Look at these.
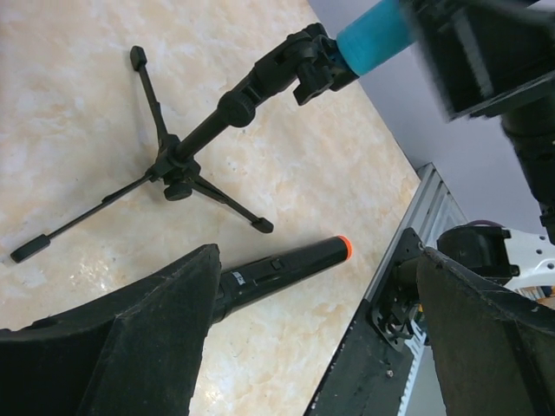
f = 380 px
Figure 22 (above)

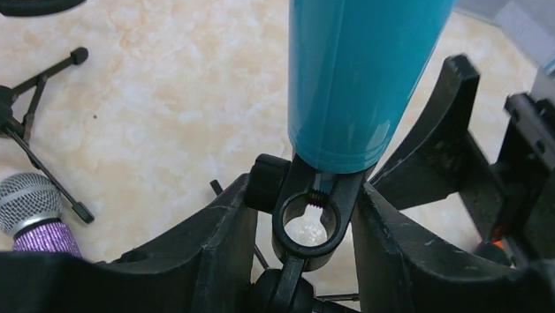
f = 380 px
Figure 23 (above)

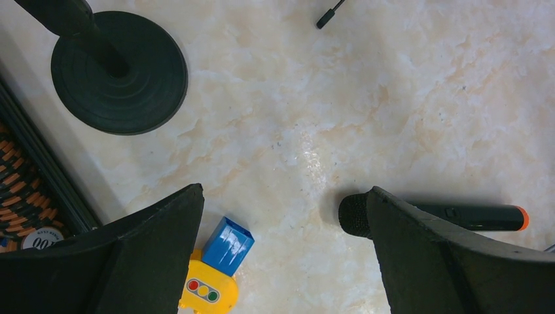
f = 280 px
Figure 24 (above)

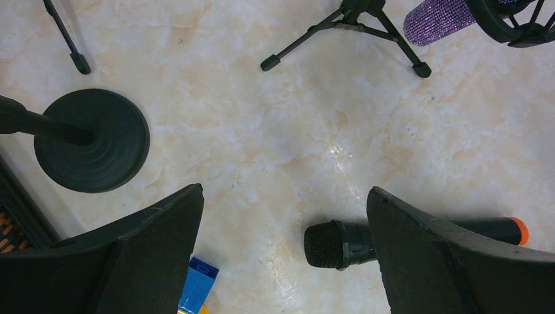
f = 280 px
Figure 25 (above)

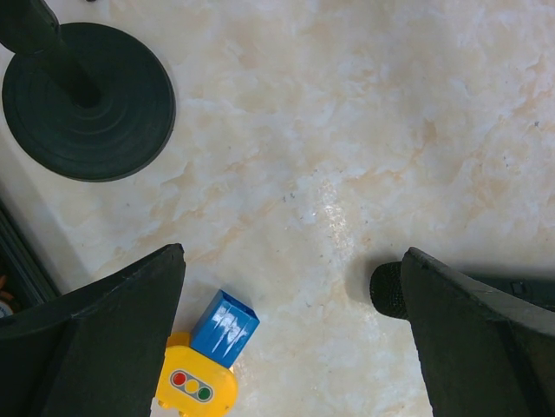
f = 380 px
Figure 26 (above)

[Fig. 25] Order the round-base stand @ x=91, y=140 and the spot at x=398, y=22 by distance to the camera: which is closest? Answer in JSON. {"result": "round-base stand @ x=91, y=140"}
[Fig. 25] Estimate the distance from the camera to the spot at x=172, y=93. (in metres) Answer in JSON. {"result_m": 0.314}
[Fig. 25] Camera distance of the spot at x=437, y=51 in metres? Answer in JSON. {"result_m": 0.347}
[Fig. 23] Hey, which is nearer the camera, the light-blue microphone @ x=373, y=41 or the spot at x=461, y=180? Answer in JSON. {"result": "light-blue microphone @ x=373, y=41"}
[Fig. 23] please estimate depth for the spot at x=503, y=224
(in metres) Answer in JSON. {"result_m": 0.196}
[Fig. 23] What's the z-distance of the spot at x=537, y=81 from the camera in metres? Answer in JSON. {"result_m": 0.159}
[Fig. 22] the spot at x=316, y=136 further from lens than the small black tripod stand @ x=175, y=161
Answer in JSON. {"result": true}
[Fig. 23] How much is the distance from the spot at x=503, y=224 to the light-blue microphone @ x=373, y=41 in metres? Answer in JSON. {"result_m": 0.171}
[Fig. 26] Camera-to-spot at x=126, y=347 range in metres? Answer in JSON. {"result_m": 0.101}
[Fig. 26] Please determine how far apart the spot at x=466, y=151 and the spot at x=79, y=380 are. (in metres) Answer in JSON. {"result_m": 0.343}
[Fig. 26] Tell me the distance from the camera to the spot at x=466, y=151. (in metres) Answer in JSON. {"result_m": 0.334}
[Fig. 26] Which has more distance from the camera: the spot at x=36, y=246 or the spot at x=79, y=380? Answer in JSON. {"result": "spot at x=36, y=246"}
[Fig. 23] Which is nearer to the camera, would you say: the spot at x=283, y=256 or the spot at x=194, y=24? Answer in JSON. {"result": "spot at x=283, y=256"}
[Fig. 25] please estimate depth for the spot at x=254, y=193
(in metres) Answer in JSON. {"result_m": 0.312}
